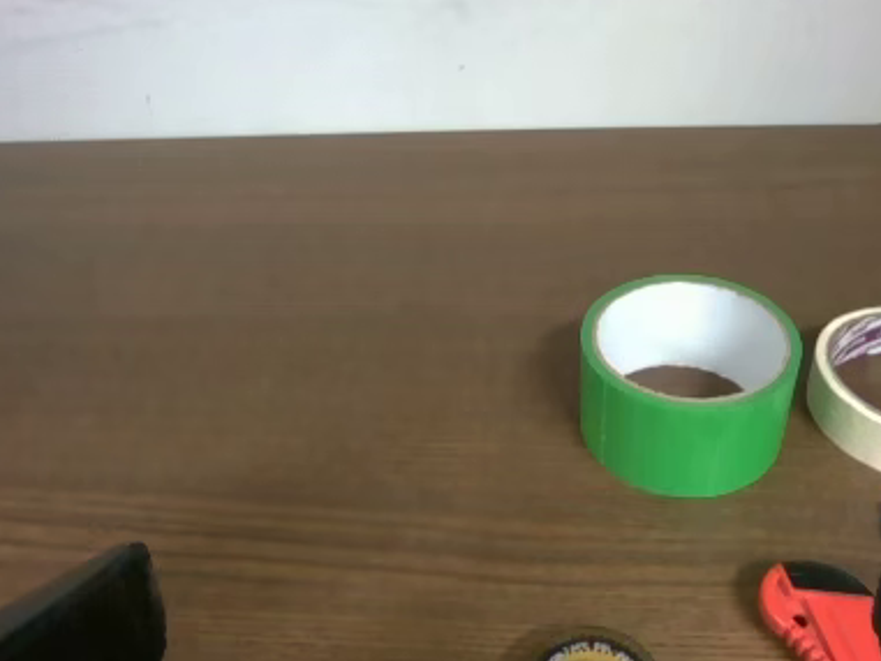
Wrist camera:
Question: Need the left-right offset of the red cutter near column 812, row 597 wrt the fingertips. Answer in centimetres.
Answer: 9.5 cm right

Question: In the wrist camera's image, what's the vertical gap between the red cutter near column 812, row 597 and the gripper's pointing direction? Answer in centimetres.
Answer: 12.0 cm down

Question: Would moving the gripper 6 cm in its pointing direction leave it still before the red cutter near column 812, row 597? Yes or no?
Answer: yes

